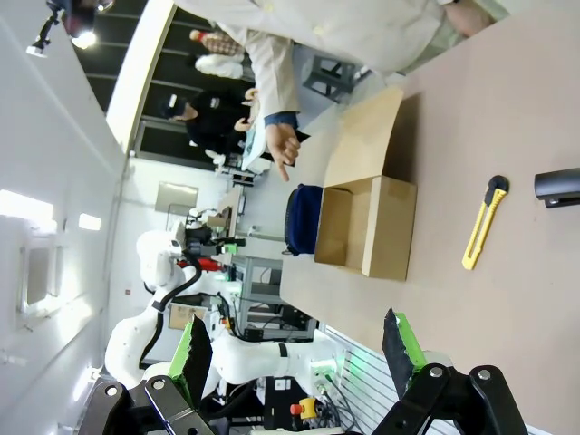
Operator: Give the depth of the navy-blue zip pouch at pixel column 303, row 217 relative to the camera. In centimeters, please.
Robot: 97 cm
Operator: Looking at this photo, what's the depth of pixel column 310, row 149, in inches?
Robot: 45 in
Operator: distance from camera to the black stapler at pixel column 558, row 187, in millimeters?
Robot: 274 mm
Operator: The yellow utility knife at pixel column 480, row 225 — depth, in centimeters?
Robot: 44 cm
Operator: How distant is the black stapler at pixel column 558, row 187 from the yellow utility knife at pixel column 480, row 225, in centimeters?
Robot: 17 cm
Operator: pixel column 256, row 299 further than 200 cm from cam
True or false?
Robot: true
